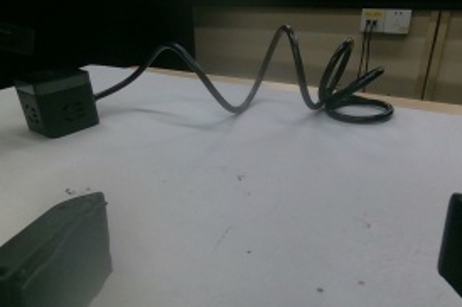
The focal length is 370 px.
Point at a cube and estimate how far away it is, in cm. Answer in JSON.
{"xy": [56, 103], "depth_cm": 35.9}
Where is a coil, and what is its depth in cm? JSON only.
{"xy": [354, 100], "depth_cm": 41.5}
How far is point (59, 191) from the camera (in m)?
0.278
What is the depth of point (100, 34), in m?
1.124
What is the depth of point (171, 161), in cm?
31.6
